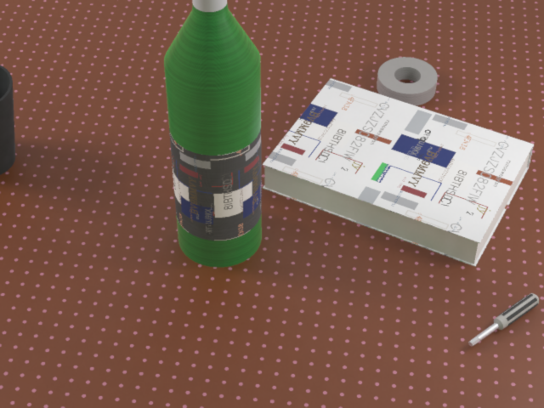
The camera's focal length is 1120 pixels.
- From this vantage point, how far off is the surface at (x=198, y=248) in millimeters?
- Depth: 1141 mm.
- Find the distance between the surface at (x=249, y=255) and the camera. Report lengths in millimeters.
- Maybe 1161 mm.
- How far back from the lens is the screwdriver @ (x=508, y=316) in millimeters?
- Estimated at 1092 mm.
